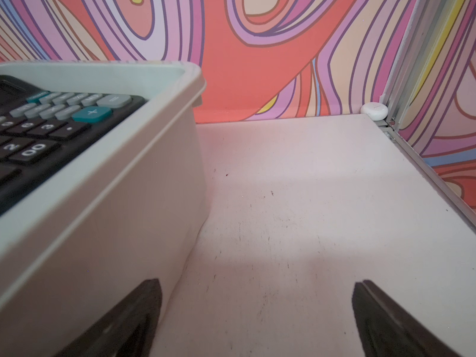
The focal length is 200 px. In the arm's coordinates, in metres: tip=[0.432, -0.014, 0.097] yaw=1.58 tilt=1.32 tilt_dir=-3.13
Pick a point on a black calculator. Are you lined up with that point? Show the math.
Black calculator: at (43, 125)
Going straight down, the gripper lands at: (263, 341)
Error right in the picture ≈ -0.141 m
Error up in the picture ≈ 0.078 m
Picture right, in the arm's axes = (cos(yaw), sin(yaw)) = (cos(1.58), sin(1.58)) = (-0.009, 1.000)
Picture up, in the arm's axes = (-sin(yaw), cos(yaw)) = (-1.000, -0.009)
Move = error right * picture right + error up * picture up = -0.141 * (-0.009, 1.000) + 0.078 * (-1.000, -0.009) = (-0.077, -0.142) m
Target = tip + move = (0.432, -0.014) + (-0.077, -0.142) = (0.355, -0.156) m
Length of the move = sqrt((-0.077)^2 + (-0.142)^2) = 0.162 m
Lined up (within 0.02 m)? 0.162 >= 0.02, so no
